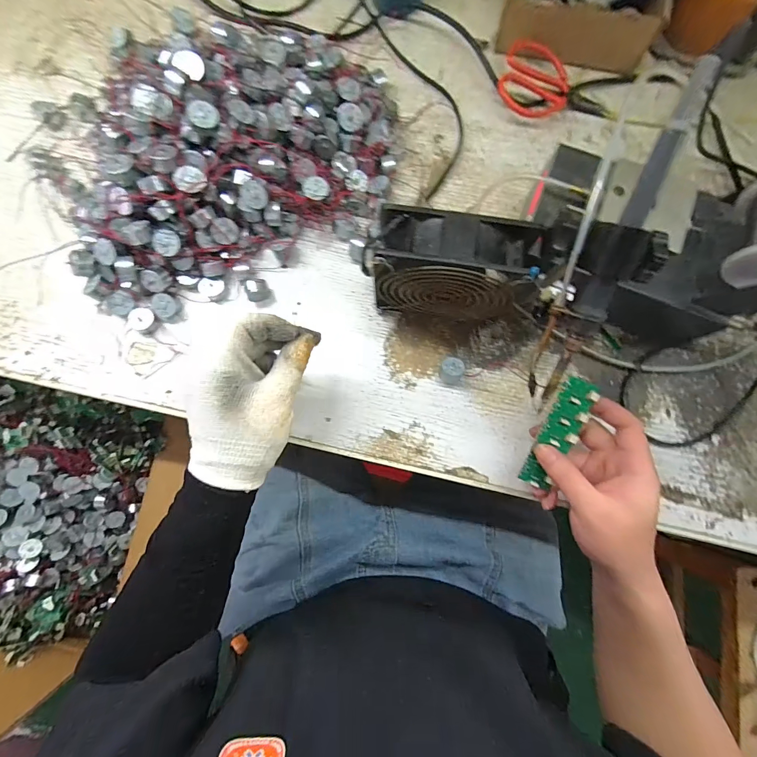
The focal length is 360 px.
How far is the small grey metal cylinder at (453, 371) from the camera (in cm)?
35.4
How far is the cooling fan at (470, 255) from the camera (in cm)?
31.1
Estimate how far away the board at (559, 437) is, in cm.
30.6
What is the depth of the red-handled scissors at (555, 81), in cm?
39.8
